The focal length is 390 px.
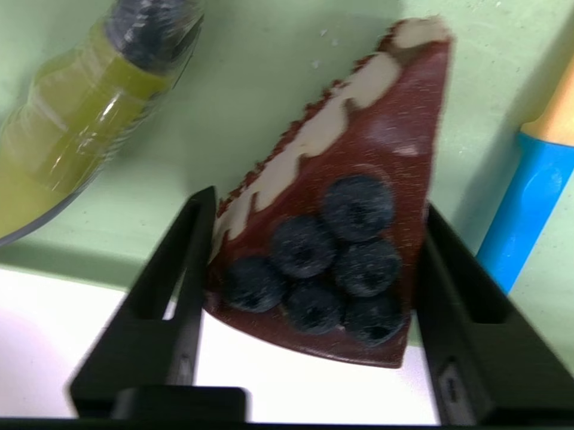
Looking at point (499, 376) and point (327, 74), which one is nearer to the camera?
point (499, 376)

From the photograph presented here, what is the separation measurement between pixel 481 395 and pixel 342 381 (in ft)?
0.413

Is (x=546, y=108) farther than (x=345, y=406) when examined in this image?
No

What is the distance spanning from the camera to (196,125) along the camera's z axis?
5.01 inches

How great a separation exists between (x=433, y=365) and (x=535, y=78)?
3.35 inches

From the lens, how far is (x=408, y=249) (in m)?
0.100

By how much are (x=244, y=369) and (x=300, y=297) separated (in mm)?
106

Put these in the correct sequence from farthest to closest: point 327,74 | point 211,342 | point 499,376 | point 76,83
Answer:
point 211,342 → point 327,74 → point 76,83 → point 499,376

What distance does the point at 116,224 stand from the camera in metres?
0.149

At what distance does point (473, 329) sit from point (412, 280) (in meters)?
0.024

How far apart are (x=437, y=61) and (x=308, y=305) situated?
6.4 centimetres

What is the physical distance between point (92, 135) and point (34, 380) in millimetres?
182

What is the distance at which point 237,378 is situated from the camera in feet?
0.633

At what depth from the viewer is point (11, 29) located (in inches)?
4.57

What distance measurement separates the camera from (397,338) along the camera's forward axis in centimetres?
10.8

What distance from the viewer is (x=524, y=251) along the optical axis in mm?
121

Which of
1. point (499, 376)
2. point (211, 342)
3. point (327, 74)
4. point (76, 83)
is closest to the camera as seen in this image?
point (499, 376)

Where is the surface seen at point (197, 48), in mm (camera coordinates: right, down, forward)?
(-27, -50, 116)

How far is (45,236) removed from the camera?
0.155 metres

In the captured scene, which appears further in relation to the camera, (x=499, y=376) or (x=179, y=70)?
(x=179, y=70)

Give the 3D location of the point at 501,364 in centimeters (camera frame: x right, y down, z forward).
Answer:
(4.0, 2.8, 7.4)

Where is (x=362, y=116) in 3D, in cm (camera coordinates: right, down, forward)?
(1.7, -2.2, 8.7)

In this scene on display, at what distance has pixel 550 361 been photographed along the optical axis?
7.5cm
